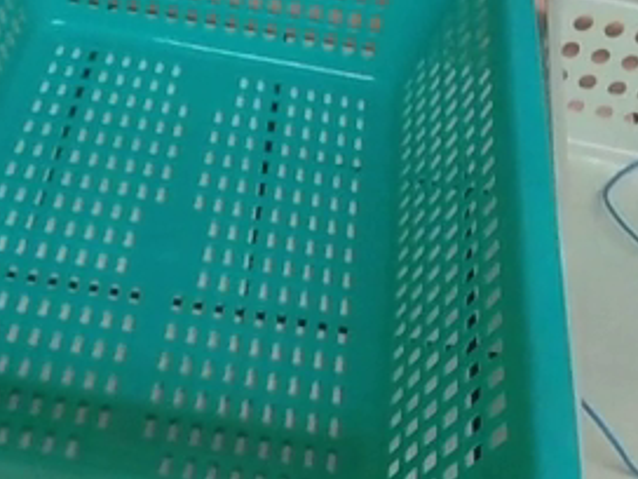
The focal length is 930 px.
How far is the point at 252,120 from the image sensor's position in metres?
0.478

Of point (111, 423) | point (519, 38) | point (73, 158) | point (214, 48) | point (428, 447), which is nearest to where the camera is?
point (428, 447)

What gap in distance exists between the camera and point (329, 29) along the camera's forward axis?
49.9cm

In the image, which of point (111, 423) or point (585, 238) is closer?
point (111, 423)

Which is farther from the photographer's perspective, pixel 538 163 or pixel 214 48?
pixel 214 48

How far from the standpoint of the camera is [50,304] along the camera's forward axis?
37.8 cm

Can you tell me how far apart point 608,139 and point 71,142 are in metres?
0.276

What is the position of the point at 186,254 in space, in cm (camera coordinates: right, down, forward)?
(-5.9, 0.7, 41.0)

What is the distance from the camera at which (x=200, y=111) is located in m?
0.474

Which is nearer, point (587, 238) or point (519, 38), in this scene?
point (519, 38)

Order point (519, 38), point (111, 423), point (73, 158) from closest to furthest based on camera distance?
point (111, 423) → point (519, 38) → point (73, 158)

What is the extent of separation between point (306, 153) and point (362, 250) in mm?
67

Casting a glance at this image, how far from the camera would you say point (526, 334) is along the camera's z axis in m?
0.285

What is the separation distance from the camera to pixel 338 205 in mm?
449

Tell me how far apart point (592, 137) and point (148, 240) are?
0.795ft

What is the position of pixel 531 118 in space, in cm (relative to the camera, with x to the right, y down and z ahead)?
(7.6, -4.3, 35.1)

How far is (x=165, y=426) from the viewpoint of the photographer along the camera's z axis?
0.351 meters

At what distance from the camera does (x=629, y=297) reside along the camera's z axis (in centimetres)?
44.5

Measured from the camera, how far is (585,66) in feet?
1.580

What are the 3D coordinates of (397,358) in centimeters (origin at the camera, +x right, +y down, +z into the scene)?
(3.1, 4.8, 37.4)

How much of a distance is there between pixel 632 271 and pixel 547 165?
145 mm

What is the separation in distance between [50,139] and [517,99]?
0.218 meters

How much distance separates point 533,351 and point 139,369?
0.161 meters
